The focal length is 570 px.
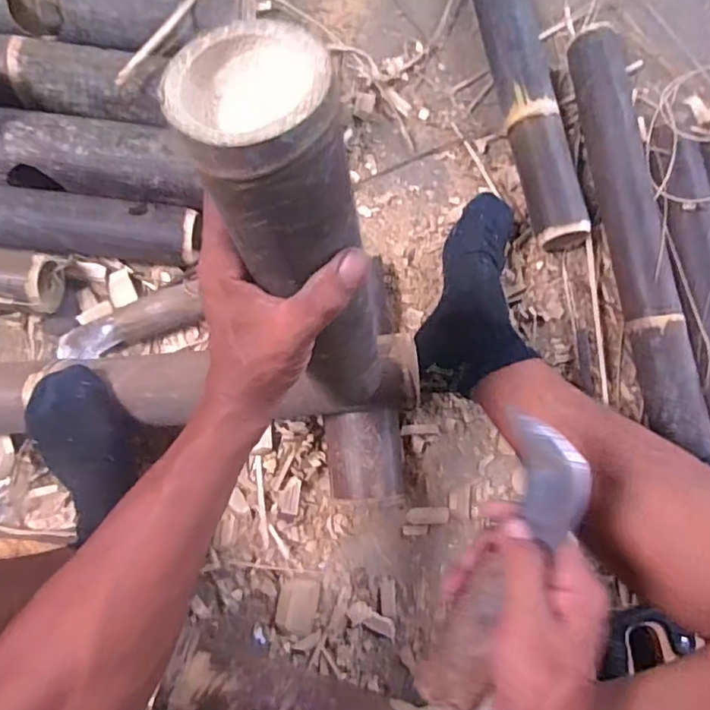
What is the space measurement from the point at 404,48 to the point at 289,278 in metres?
0.568

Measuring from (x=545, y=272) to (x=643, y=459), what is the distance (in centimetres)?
31.4

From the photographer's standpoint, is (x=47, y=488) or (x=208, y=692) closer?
(x=208, y=692)

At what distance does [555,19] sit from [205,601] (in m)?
0.835

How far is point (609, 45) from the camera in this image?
2.195 feet

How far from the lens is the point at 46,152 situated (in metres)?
0.614

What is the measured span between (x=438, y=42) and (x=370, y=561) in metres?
0.649

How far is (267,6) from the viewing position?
2.376 feet

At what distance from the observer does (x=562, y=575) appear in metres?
0.322

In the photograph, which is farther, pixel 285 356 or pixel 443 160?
pixel 443 160

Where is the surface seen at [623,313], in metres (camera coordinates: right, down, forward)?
(0.321, -0.049, 0.673)

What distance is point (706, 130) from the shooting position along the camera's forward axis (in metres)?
0.657

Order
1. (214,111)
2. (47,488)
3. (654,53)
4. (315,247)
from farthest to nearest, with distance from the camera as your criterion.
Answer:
(654,53)
(47,488)
(315,247)
(214,111)

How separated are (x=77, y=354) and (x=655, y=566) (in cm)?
60.0

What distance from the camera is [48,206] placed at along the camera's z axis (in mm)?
608

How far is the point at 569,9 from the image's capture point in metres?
0.756

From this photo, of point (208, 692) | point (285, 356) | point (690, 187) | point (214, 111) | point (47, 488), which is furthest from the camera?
point (690, 187)

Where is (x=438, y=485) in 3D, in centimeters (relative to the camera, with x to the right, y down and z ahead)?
(9.6, 15.0, 64.6)

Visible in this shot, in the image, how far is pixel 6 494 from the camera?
611 mm

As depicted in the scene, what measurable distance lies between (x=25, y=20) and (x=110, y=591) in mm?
720

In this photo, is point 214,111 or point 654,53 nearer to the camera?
point 214,111

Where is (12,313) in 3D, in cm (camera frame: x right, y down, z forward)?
(-38.9, -4.7, 65.5)

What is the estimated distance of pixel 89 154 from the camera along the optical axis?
0.610 meters
